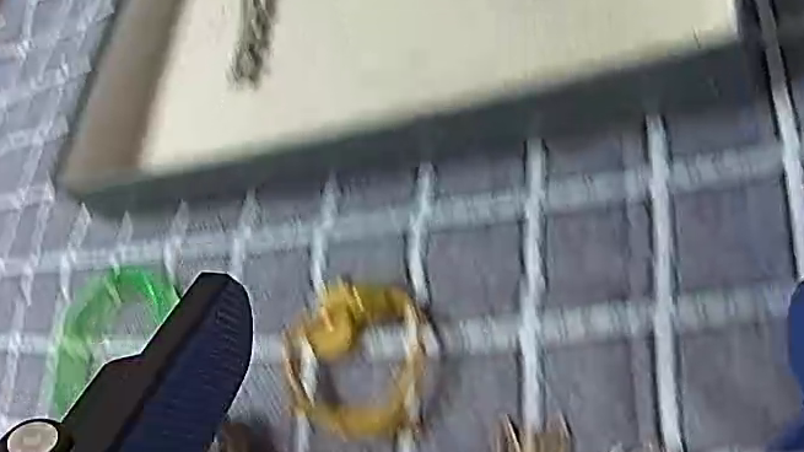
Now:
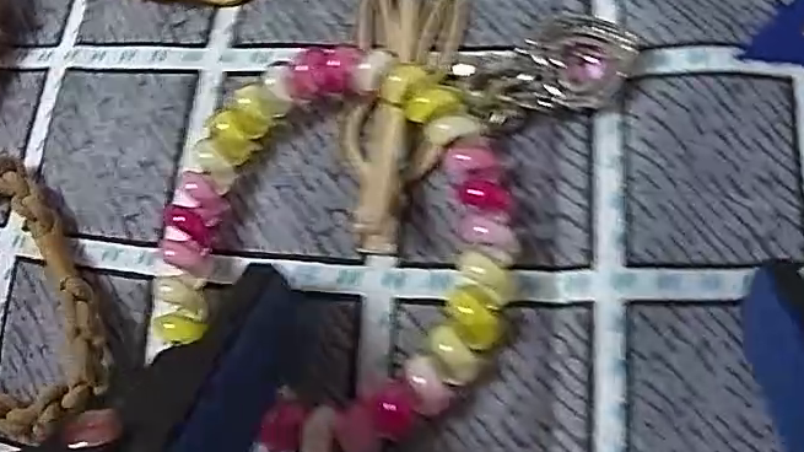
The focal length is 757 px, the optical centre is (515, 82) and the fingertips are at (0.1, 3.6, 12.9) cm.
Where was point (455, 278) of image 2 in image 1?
out of view
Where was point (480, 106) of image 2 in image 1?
out of view
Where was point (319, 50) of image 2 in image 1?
out of view
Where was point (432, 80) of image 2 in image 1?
out of view
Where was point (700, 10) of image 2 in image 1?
[743, 418]
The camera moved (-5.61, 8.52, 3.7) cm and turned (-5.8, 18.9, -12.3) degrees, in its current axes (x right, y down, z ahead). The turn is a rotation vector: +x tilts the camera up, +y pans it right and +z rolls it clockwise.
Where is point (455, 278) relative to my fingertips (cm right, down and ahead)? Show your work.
Same point in image 1: out of view, so can't triangulate
Estimated depth ≈ 12.4 cm
Right of the camera = (x − centre x) × depth ÷ focal length = (455 − 515) × 12.4 ÷ 757 = -1.0 cm
Down from the camera = (y − centre y) × depth ÷ focal length = (278 − 82) × 12.4 ÷ 757 = 3.2 cm
From the fingertips = (right, down, depth) − fingertips = (-1.0, 3.2, 12.4) − (0.1, 3.6, 12.9) = (-1.1, -0.4, -0.5) cm
Between the fingers? yes
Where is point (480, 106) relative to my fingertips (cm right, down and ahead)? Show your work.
Same point in image 1: out of view, so can't triangulate
Estimated depth ≈ 13.6 cm
Right of the camera = (x − centre x) × depth ÷ focal length = (480 − 515) × 13.6 ÷ 757 = -0.6 cm
Down from the camera = (y − centre y) × depth ÷ focal length = (106 − 82) × 13.6 ÷ 757 = 0.4 cm
From the fingertips = (right, down, depth) − fingertips = (-0.6, 0.4, 13.6) − (0.1, 3.6, 12.9) = (-0.7, -3.2, 0.7) cm
Between the fingers? no
